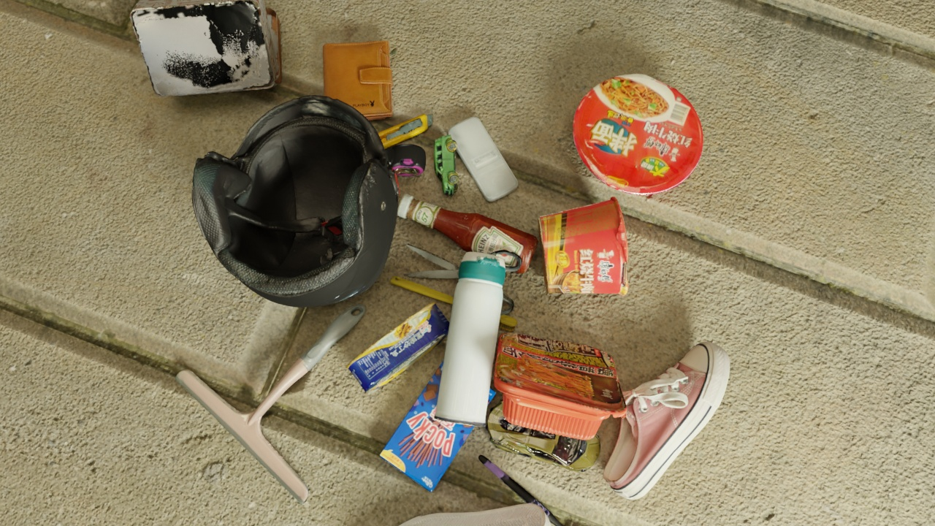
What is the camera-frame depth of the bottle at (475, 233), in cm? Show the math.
Opposite edges: (399, 203), (532, 256)
True size across the view ≈ 20.6 cm
Size in the image = √((532 − 399)² + (256 − 203)²) = 143 px
Focal length ≈ 670 px
Distance from the camera = focal length × true size ÷ size in the image = 670 × 20.6 ÷ 143 = 96.5 cm
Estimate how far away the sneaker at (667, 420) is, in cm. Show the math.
Opposite edges: (722, 348), (607, 482)
True size across the view ≈ 23.2 cm
Size in the image = √((722 − 607)² + (482 − 348)²) = 177 px
Distance from the camera = focal length × true size ÷ size in the image = 670 × 23.2 ÷ 177 = 87.8 cm
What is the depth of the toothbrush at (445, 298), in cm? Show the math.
Opposite edges: (389, 280), (517, 326)
True size across the view ≈ 19.2 cm
Size in the image = √((517 − 389)² + (326 − 280)²) = 136 px
Distance from the camera = focal length × true size ÷ size in the image = 670 × 19.2 ÷ 136 = 94.6 cm
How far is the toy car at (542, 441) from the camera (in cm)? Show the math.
Opposite edges: (487, 420), (597, 459)
True size across the view ≈ 15.6 cm
Size in the image = √((597 − 487)² + (459 − 420)²) = 117 px
Distance from the camera = focal length × true size ÷ size in the image = 670 × 15.6 ÷ 117 = 89.3 cm
